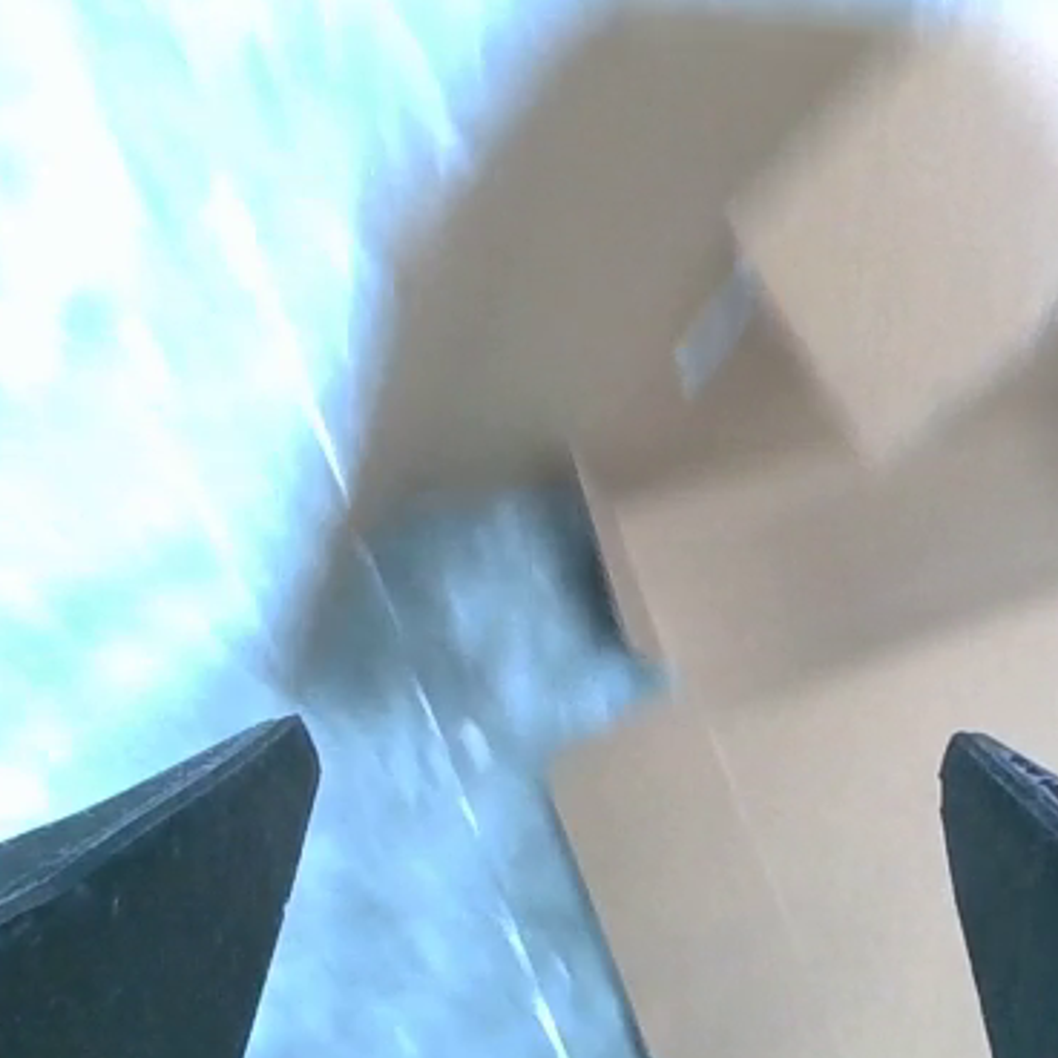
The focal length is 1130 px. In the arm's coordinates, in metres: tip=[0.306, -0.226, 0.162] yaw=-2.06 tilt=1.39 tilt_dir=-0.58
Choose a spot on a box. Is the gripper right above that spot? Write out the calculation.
Box: pixel (843, 789)
Going straight down, the gripper lands at: (395, 949)
Offset right in the image ≈ 0.125 m
Offset up in the image ≈ 0.057 m
Image right, in the arm's axes = (cos(yaw), sin(yaw)) = (cos(-2.06), sin(-2.06)) = (-0.470, -0.883)
Image up, in the arm's axes = (-sin(yaw), cos(yaw)) = (0.883, -0.470)
Move = offset right × image right + offset up × image up = 0.125 × (-0.470, -0.883) + 0.057 × (0.883, -0.470) = (-0.008, -0.137) m
New position = tip + move = (0.306, -0.226) + (-0.008, -0.137) = (0.298, -0.363) m
Distance to move = √((-0.008)² + (-0.137)²) = 0.137 m
Lined up (within 0.02 m)? 0.137 ≥ 0.02, so no
